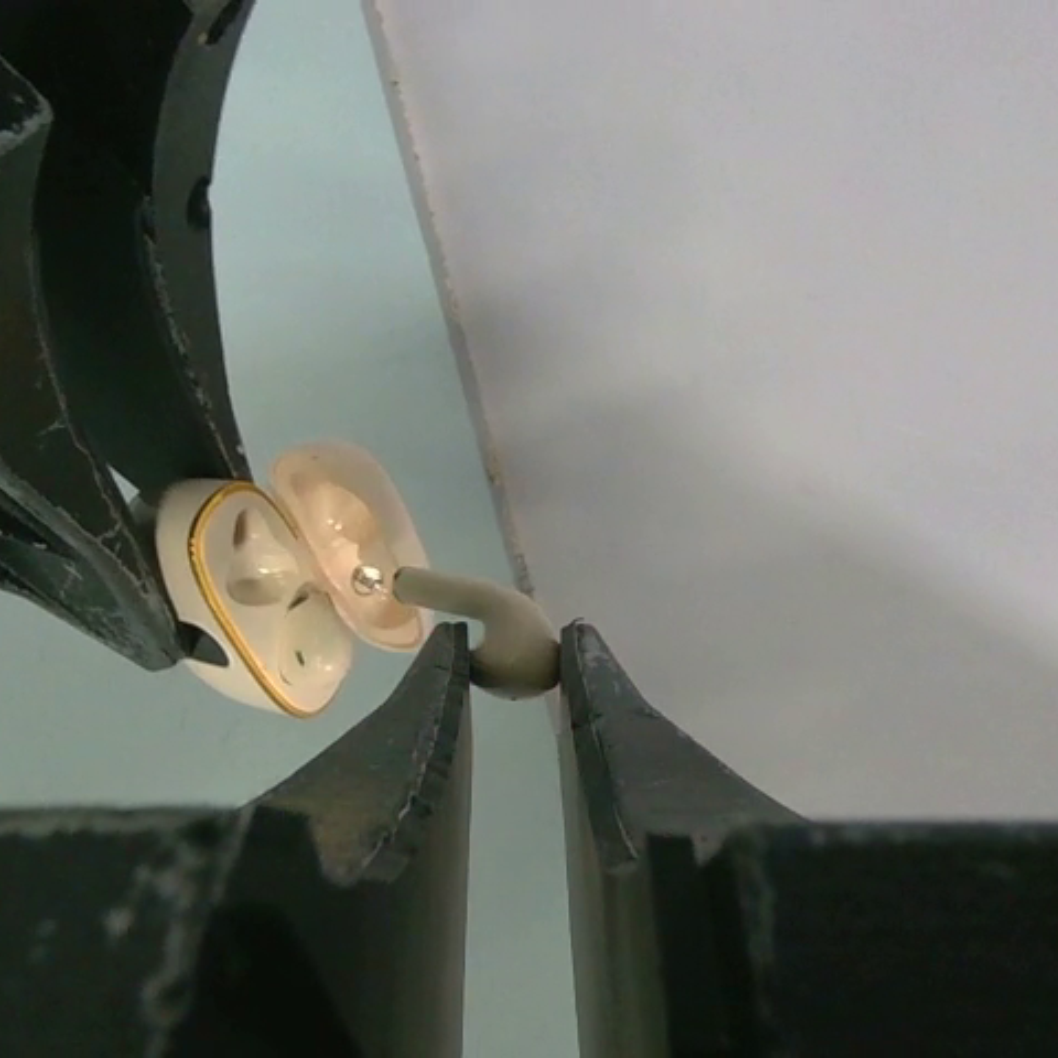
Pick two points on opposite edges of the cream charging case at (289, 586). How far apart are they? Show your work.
Actual size: about 4.6 cm
Edge pixels: (181, 619), (422, 546)
Size in pixels = sqrt((422 - 181)^2 + (619 - 546)^2) = 252 px
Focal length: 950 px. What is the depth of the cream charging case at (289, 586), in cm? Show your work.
Distance = focal length * actual size / size in pixels = 950 * 4.6 / 252 = 17.3 cm
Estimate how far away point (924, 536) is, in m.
0.546
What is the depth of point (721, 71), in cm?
55.3
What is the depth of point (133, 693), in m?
0.475
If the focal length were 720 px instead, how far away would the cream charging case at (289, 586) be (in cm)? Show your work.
Distance = focal length * actual size / size in pixels = 720 * 4.6 / 252 = 13.1 cm
